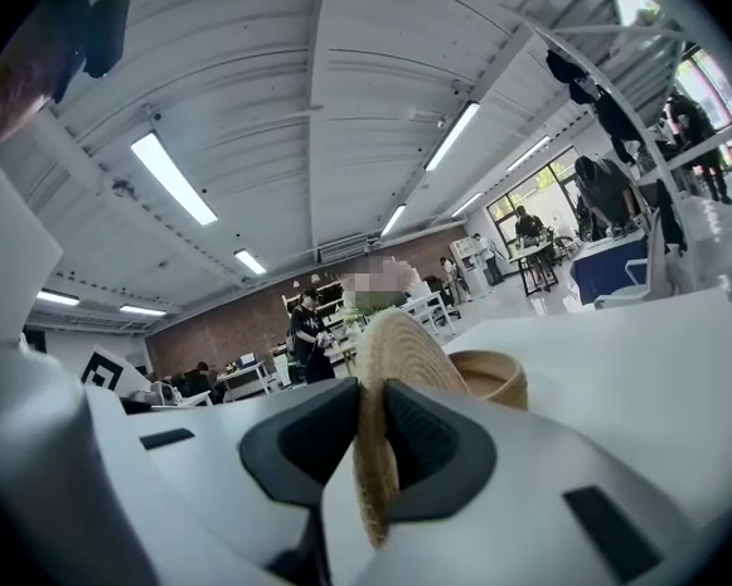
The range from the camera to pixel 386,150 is 2.28 metres.
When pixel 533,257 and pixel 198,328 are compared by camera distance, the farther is pixel 198,328.
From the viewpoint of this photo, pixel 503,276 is 4.55 metres away.
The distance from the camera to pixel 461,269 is 4.78 metres.
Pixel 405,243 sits 5.04 metres from the camera.
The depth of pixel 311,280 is 4.77 metres.
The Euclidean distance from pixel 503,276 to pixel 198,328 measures 8.56 metres.
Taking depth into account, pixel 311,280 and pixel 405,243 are 2.69 metres apart.
